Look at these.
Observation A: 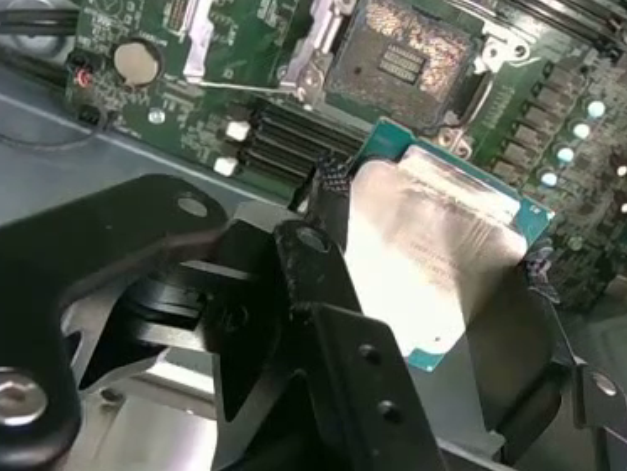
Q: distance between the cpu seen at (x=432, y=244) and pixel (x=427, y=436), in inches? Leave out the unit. 2.9
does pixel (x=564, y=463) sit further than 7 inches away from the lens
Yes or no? no
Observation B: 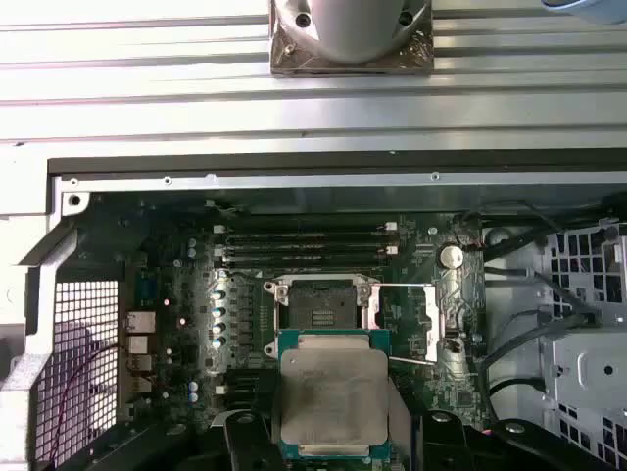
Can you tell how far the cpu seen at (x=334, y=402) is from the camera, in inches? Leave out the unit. 6.1
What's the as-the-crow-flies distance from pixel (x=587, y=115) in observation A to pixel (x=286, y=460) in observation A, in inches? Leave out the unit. 11.4
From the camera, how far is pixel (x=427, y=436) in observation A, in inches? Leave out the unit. 3.0
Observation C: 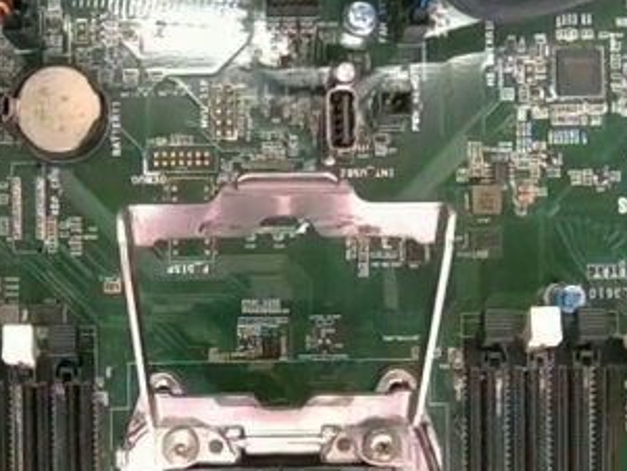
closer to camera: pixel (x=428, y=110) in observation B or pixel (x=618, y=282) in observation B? pixel (x=618, y=282) in observation B
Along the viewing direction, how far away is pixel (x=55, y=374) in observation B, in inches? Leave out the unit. 9.2
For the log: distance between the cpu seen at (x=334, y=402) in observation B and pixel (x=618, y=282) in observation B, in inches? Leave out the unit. 9.3
